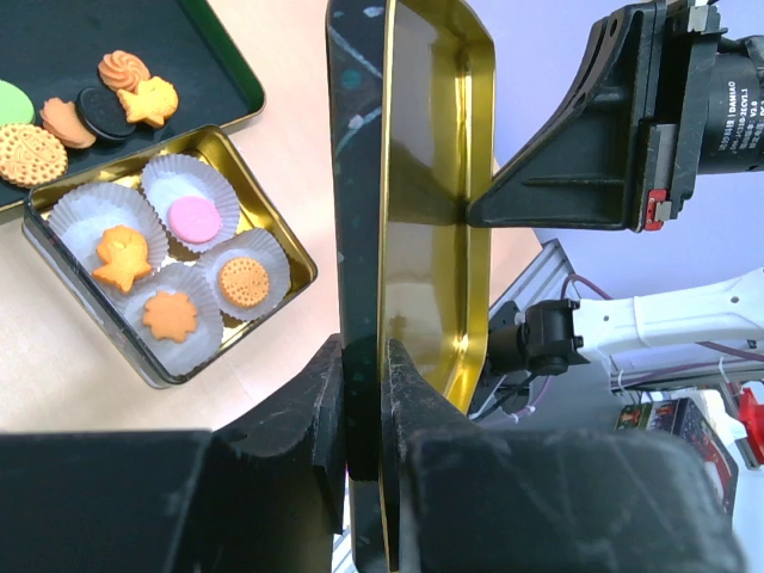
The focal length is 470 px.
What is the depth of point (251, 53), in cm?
53.0
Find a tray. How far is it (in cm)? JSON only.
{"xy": [208, 143], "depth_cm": 43.4}
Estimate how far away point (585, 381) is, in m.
0.830
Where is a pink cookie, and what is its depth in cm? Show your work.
Pixel: (192, 215)
Endpoints: (168, 220), (220, 220)
Span in pixels = 220 - 168 = 52 px
Real span ≈ 4.4 cm
Depth = focal length · real span / span in pixels = 470 · 4.4 / 52 = 39.8 cm
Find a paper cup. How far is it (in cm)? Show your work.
Pixel: (256, 244)
Endpoints: (229, 240), (269, 311)
Span in pixels = √((269 - 229)² + (311 - 240)²) = 81 px
Real span ≈ 7.6 cm
Depth = focal length · real span / span in pixels = 470 · 7.6 / 81 = 44.1 cm
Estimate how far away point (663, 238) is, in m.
0.751
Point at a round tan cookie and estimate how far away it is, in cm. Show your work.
Pixel: (242, 277)
Endpoints: (232, 259), (255, 305)
Span in pixels = √((255 - 232)² + (305 - 259)²) = 51 px
Real span ≈ 4.7 cm
Depth = focal length · real span / span in pixels = 470 · 4.7 / 51 = 43.3 cm
